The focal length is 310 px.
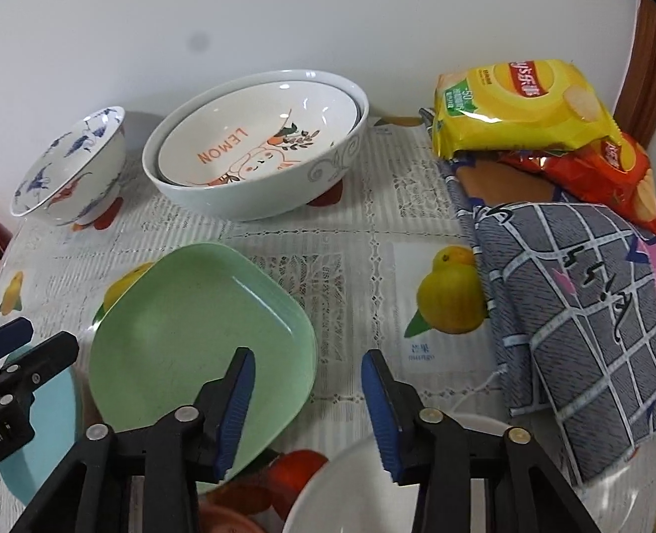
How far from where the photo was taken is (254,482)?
0.141m

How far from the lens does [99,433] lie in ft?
0.182

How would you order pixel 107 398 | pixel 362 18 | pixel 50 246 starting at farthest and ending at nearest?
pixel 50 246, pixel 362 18, pixel 107 398

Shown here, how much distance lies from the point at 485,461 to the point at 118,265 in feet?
0.975

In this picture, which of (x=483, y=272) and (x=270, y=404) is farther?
(x=483, y=272)

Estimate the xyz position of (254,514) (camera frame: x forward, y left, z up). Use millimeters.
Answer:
(130, 40, -142)

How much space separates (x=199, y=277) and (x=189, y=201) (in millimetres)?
55

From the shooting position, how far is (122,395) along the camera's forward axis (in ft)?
0.517

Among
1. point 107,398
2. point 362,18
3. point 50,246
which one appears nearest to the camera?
point 107,398

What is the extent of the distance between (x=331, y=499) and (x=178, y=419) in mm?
74

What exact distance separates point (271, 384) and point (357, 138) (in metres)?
0.171

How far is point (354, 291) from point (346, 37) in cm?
26.8

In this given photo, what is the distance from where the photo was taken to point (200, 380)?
0.176 metres

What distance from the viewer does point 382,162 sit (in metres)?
0.276

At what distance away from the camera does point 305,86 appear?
10.69 inches

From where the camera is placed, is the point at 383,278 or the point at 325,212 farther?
the point at 325,212

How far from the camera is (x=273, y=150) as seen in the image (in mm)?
277

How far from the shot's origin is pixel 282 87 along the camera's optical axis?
0.278 m

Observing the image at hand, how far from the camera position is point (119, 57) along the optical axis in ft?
0.788

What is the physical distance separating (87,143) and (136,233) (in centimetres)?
19.5

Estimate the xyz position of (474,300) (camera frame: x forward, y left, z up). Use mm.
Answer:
(192, -100, -22)

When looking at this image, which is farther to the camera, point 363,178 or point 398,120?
point 398,120

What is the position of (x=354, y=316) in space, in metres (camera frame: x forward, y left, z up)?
(0.195, -0.017, -0.032)
